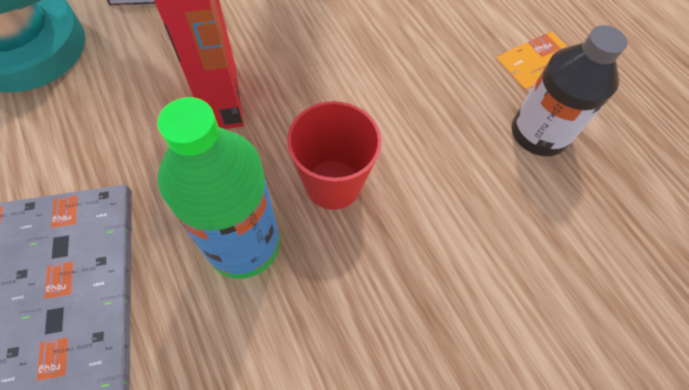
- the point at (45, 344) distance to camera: 36.6 cm
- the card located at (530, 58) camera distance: 53.6 cm
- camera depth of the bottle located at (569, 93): 39.7 cm
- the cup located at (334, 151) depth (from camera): 45.0 cm
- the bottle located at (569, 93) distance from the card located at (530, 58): 15.7 cm
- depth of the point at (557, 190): 46.1 cm
